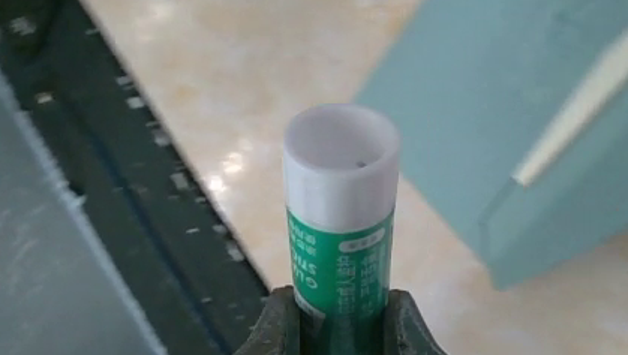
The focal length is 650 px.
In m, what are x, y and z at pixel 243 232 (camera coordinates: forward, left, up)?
(0.414, 0.044, -0.035)

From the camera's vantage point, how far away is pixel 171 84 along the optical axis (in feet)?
1.42

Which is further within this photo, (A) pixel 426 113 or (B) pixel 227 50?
(B) pixel 227 50

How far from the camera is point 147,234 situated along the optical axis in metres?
0.47

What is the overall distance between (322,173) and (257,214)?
1.000ft

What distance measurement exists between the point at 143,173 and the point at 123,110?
45 mm

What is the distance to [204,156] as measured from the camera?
426 millimetres

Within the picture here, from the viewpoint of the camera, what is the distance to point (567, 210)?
28.2cm

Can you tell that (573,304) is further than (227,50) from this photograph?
No

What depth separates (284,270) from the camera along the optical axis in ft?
1.31

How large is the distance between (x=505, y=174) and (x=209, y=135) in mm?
199

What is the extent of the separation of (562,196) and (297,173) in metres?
0.21

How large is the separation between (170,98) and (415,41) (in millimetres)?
187

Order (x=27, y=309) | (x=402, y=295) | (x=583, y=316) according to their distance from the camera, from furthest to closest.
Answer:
(x=27, y=309)
(x=583, y=316)
(x=402, y=295)

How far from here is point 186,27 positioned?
416 millimetres

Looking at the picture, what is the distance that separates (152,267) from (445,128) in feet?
0.83

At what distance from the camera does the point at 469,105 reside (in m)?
0.30

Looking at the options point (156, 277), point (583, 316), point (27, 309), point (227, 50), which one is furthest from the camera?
point (27, 309)

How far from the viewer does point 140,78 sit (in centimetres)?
45.2

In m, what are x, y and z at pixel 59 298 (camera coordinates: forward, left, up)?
(0.558, 0.213, -0.103)

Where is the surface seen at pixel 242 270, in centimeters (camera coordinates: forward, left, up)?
(41.9, 4.5, -6.0)

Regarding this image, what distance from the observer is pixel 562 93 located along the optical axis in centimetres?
27.5

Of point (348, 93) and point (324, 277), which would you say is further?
point (348, 93)
